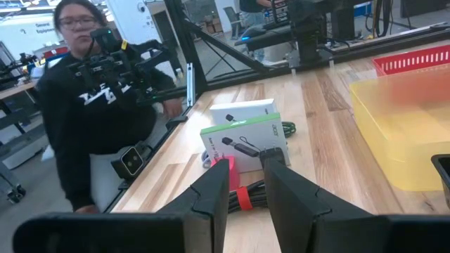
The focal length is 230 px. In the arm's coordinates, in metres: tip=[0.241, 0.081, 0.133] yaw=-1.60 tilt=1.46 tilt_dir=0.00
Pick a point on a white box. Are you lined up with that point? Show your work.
White box: at (240, 111)
Spot straight below the gripper: below the image
Error right in the image ~ -0.010 m
Error up in the image ~ 0.263 m
Image right, in the arm's axes = (cos(yaw), sin(yaw)) = (cos(-1.60), sin(-1.60)) = (-0.029, -1.000)
Image up, in the arm's axes = (-sin(yaw), cos(yaw)) = (1.000, -0.029)
Move = error right * image right + error up * image up = -0.010 * (-0.029, -1.000) + 0.263 * (1.000, -0.029) = (0.263, 0.002) m
New position = tip + move = (0.241, 0.081) + (0.263, 0.002) = (0.504, 0.083) m
Distance to move = sqrt(0.263**2 + 0.002**2) = 0.263 m
Lined up (within 0.02 m)? 0.263 >= 0.02, so no
